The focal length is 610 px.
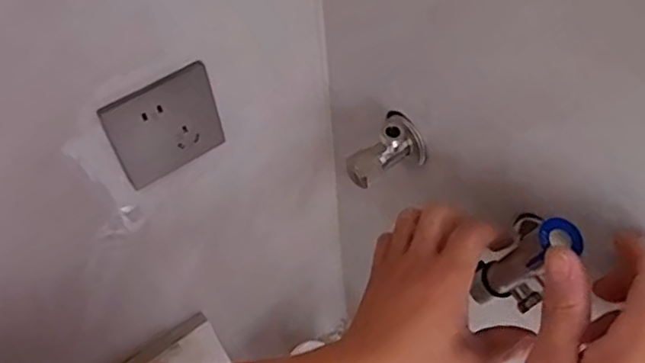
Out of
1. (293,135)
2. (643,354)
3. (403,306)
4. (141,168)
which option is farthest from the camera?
(293,135)

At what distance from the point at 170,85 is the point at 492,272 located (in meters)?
0.273

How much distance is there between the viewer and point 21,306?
0.875 meters

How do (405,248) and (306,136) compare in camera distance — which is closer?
(405,248)

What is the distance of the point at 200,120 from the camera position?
1.602 ft

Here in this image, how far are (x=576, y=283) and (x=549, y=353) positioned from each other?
0.041 m

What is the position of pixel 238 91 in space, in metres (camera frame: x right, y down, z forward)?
(-0.073, -0.078, 0.526)

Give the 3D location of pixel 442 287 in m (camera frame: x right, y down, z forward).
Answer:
(0.077, 0.067, 0.387)

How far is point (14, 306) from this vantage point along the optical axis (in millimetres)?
875

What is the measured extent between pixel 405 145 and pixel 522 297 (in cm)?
15.3

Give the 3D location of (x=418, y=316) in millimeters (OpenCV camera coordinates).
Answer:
(61, 86, 386)

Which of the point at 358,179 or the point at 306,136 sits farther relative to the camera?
the point at 306,136

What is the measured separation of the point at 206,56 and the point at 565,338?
1.122ft

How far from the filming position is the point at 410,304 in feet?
1.281

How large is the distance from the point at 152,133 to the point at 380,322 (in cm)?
22.4

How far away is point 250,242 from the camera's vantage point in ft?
2.069

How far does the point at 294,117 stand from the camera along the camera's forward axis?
573 millimetres

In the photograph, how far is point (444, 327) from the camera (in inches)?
15.00

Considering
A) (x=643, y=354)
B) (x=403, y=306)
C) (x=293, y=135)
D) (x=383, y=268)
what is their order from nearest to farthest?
(x=643, y=354), (x=403, y=306), (x=383, y=268), (x=293, y=135)

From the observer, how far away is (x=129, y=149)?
46.1 cm

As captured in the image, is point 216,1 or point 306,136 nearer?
point 216,1

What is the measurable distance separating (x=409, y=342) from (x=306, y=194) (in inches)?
10.85

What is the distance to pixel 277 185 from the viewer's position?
611mm
